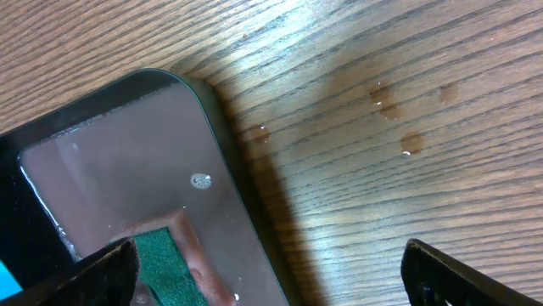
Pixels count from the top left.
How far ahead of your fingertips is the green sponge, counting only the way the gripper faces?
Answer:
0.077 m.
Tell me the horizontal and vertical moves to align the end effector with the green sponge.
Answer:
Left 0.079 m, then down 0.097 m.
